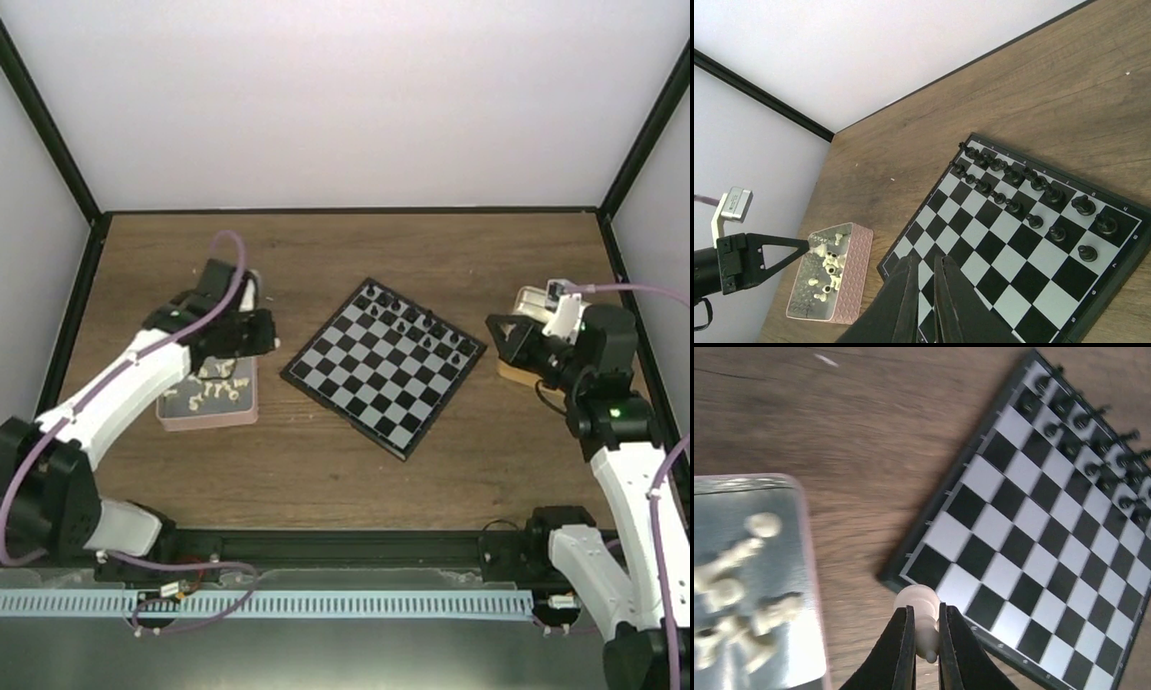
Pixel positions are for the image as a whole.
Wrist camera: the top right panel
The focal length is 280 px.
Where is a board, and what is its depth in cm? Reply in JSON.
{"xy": [1015, 242], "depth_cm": 32.7}
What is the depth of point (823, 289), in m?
0.556
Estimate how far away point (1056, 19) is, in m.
0.483
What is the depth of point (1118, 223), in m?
0.265
